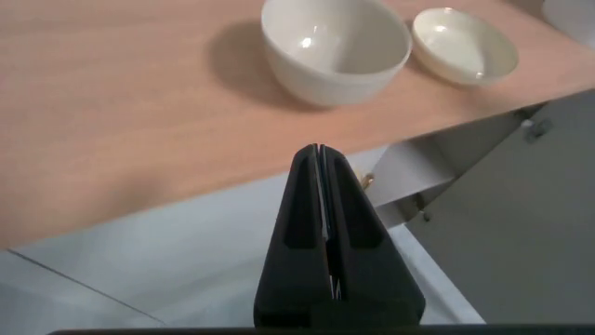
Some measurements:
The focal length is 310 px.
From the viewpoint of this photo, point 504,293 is 0.79 m away.
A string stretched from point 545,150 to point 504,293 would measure 0.43 m.
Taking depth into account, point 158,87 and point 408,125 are 0.29 m apart.
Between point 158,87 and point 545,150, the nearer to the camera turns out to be point 158,87.
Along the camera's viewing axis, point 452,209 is 0.84 m out.
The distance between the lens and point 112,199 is 0.26 m.
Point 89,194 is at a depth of 0.26 m.
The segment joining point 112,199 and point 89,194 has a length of 0.02 m.
